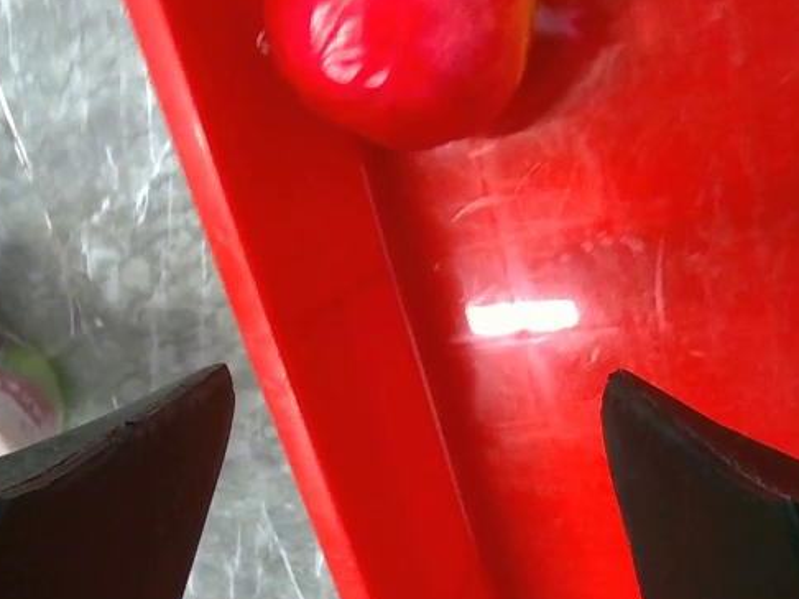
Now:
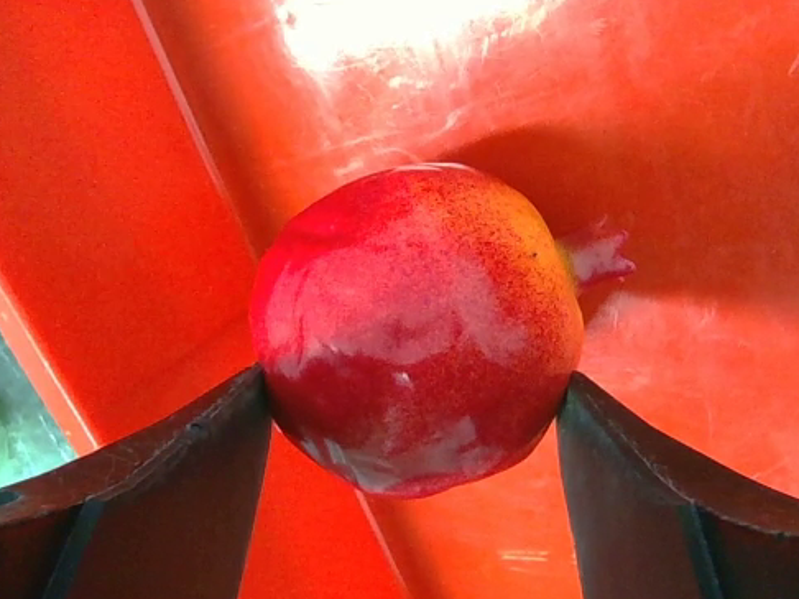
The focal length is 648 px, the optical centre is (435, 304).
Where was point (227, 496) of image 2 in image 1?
on the gripper
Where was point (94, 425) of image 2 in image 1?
[276, 333]
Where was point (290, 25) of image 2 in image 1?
hidden
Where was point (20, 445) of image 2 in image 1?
hidden
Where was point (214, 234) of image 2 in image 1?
[355, 200]
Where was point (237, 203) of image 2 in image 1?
[372, 178]
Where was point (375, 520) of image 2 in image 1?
[455, 478]
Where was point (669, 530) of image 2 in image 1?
on the gripper
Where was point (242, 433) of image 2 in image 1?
on the gripper
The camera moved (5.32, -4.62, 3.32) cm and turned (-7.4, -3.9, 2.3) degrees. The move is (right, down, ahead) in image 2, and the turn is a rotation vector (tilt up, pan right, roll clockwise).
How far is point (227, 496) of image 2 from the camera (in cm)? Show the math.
In image 1: it moves with the camera, so can't triangulate
Estimated depth ≈ 11.5 cm
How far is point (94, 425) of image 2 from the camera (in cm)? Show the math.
In image 1: (276, 333)
Lens distortion: small
Corrected for the turn = (276, 333) rotated by (7.4, 3.9, -2.3) degrees = (321, 255)
Parallax in x = 321 - 94 = 227 px
Pixels from centre = 321 - 435 = -114 px
Depth = (focal length * move right - pixels from centre * move ahead) / parallax = (648 * 5.32 - (-114) * 3.32) / 227 = (3447.36 - (-378.48)) / 227 = 3825.84 / 227 = 16.9 cm
